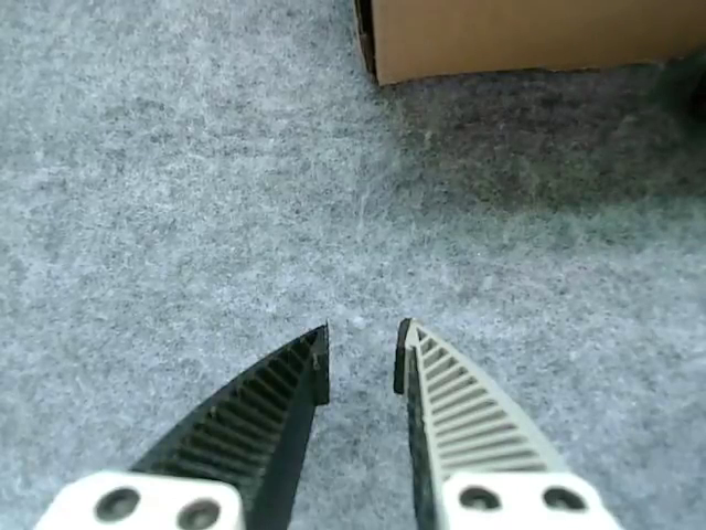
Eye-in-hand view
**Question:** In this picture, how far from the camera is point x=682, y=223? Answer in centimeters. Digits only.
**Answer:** 13.2

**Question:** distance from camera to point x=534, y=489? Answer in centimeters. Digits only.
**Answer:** 6.9

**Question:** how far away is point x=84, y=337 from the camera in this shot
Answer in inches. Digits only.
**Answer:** 5.4

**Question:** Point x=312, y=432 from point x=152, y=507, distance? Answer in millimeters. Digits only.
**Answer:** 67

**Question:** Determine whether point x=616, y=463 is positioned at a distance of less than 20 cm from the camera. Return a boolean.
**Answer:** True

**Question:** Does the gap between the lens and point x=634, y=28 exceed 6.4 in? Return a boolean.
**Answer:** False

